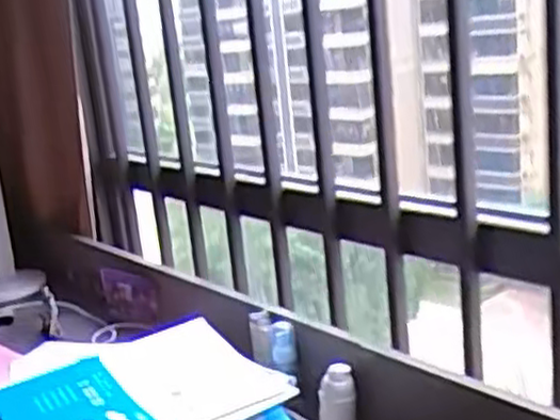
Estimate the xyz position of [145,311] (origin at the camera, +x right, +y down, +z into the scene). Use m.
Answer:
(-0.252, 0.191, 1.496)

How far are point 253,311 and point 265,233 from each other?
0.247m

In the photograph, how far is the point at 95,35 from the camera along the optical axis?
1.813 m

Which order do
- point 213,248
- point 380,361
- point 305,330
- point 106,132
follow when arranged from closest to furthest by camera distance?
point 380,361, point 305,330, point 213,248, point 106,132

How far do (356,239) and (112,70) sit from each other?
2.749 ft

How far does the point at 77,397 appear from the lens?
3.174 feet

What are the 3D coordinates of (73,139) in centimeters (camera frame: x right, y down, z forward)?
(-48.7, -16.7, 187.0)

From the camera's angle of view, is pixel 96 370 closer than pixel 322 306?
Yes

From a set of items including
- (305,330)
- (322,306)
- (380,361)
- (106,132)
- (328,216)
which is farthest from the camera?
(106,132)

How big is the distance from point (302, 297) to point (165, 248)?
1.459 feet

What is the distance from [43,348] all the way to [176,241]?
14.76 inches

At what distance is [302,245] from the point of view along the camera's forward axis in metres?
1.306

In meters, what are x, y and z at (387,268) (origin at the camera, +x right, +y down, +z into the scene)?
(0.159, 0.086, 1.186)

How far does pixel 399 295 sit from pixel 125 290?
556mm

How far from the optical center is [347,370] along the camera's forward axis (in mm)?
1000

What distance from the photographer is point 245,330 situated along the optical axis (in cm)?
118.3

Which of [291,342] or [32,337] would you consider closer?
[291,342]

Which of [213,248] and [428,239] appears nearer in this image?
[428,239]

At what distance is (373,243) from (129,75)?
0.793 meters

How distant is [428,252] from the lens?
3.489ft

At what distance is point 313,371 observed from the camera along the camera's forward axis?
1.047m

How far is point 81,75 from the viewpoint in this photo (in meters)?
1.882

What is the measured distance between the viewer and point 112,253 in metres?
1.529
